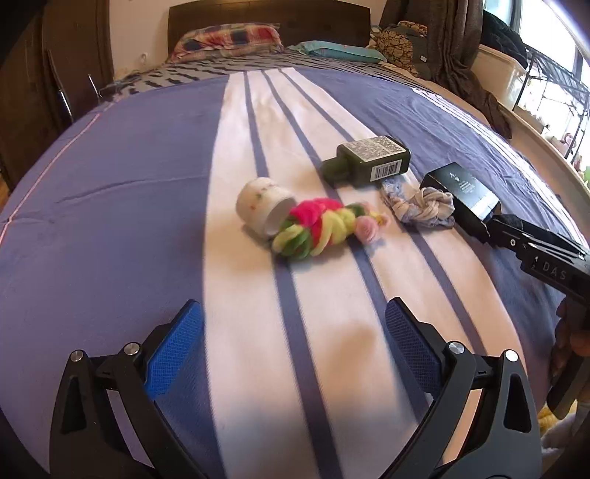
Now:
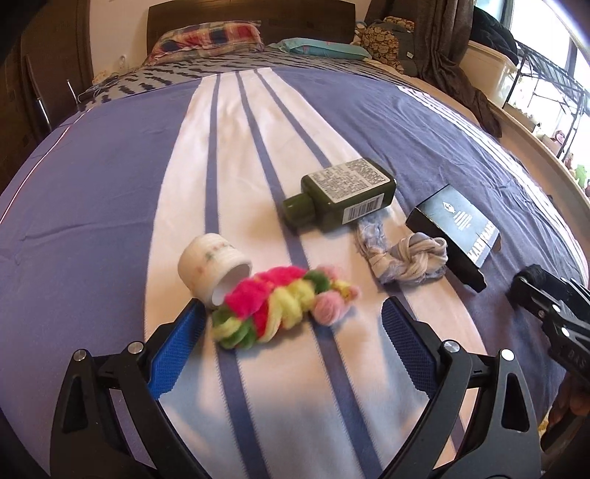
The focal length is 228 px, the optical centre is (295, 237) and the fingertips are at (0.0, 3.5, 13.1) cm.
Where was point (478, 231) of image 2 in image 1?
[480, 195]
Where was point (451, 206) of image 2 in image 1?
[457, 176]
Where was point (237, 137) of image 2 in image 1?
[274, 120]
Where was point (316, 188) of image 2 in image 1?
[350, 152]
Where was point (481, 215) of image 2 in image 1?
[482, 186]
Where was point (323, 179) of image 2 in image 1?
[355, 147]
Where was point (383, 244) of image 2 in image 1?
[403, 196]
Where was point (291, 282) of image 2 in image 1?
[336, 209]
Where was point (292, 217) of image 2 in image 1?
[332, 172]
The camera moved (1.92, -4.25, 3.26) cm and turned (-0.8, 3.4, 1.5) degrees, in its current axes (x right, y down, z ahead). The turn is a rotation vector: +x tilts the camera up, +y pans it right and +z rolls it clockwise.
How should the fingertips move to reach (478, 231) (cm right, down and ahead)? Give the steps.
In image 1: (480, 195)
Lens distortion: too large to triangulate
Depth ≈ 14.3 cm
Right of the camera ≈ 15.1 cm
Down from the camera ≈ -0.5 cm
From the fingertips = (right, down, depth) − fingertips = (15.1, -0.5, 14.3) − (0.0, 3.5, 13.1) = (15.1, -4.0, 1.2) cm
Between the fingers? no
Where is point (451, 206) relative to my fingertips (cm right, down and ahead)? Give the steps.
In image 1: (457, 176)
Lens distortion: too large to triangulate
Depth ≈ 15.9 cm
Right of the camera ≈ 13.2 cm
Down from the camera ≈ -2.7 cm
From the fingertips = (right, down, depth) − fingertips = (13.2, -2.7, 15.9) − (0.0, 3.5, 13.1) = (13.2, -6.2, 2.8) cm
Between the fingers? no
